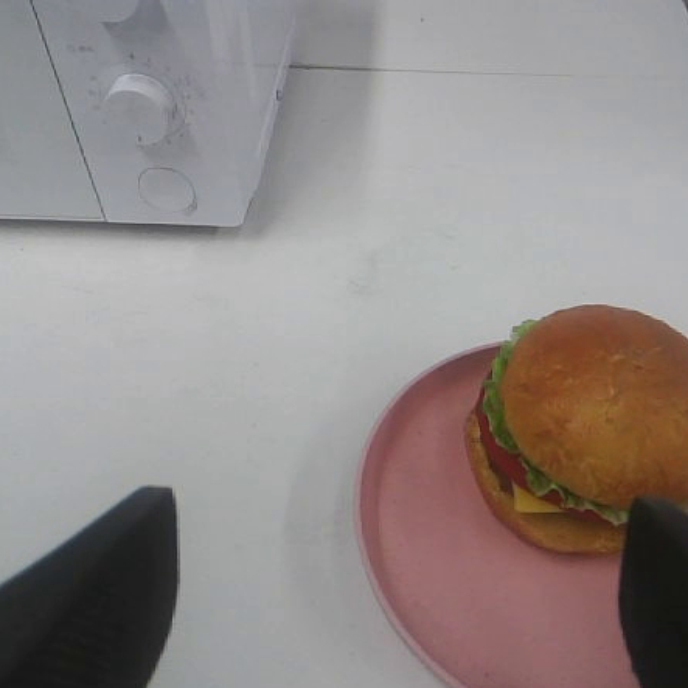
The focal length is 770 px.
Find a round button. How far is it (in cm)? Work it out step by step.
Position in the image: (165, 190)
Edges: (140, 190), (193, 190)
Size in the image = 193 − 140 = 53 px
True size ≈ 3.4 cm
Distance from the camera = focal length × true size ÷ size in the image = 770 × 3.4 ÷ 53 = 49.4 cm
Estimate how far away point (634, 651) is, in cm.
11.7
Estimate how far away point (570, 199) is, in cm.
56.1
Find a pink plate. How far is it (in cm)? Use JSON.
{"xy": [513, 621], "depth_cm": 34.1}
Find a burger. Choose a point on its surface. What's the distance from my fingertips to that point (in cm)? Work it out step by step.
Where the fingertips would meet: at (410, 545), depth ≈ 12.0 cm
Burger: at (597, 415), depth ≈ 31.4 cm
Ahead = object depth − fingertip depth = 31.4 − 12.0 = 19.4 cm
Right of the fingertips ≈ 7.6 cm
Down from the fingertips ≈ -0.2 cm
Straight-line distance = √(ahead² + right² + down²) = √(19.4² + 7.6² + (-0.2)²) = 20.8 cm
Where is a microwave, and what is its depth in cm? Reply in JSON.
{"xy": [61, 109], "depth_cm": 45.7}
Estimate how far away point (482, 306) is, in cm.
48.6
